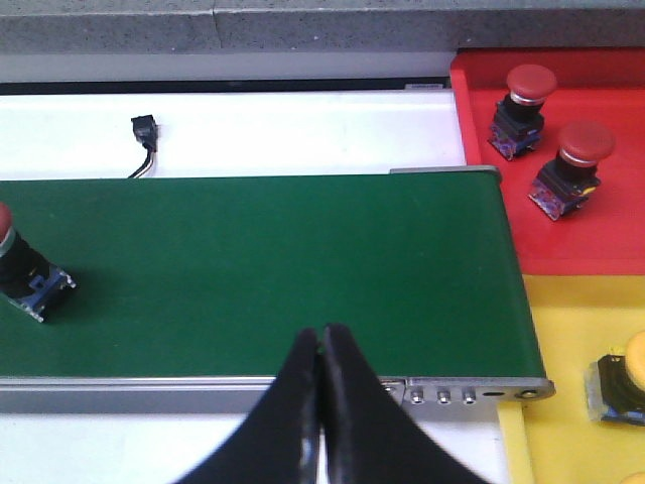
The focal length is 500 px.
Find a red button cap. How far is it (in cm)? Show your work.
Position in the image: (531, 81)
Edges: (507, 82), (556, 82)
Size in the image = 556 - 507 = 49 px
True size ≈ 3.7 cm
Depth = focal length · true size / size in the image = 500 · 3.7 / 49 = 37.8 cm
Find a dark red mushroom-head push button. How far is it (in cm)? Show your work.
Position in the image: (518, 121)
Edges: (507, 159), (536, 64)
Size in the image = √((536 - 507)² + (159 - 64)²) = 99 px
True size ≈ 8.1 cm
Depth = focal length · true size / size in the image = 500 · 8.1 / 99 = 40.9 cm
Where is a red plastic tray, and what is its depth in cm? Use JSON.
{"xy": [601, 81], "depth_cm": 48.3}
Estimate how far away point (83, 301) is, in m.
0.312
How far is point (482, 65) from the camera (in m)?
0.475
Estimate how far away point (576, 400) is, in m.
0.325
